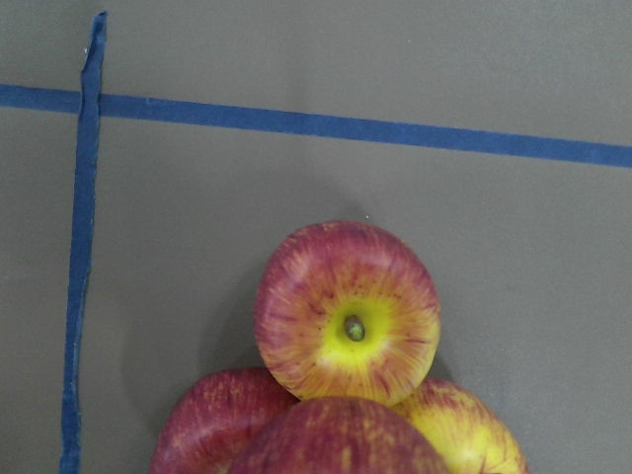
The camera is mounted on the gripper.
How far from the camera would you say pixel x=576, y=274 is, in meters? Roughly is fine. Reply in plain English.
Roughly 0.22 metres from the viewpoint.
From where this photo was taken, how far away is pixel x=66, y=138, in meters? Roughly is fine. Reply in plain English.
About 0.21 metres from the camera.
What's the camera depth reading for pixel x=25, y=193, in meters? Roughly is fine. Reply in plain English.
0.21 metres.
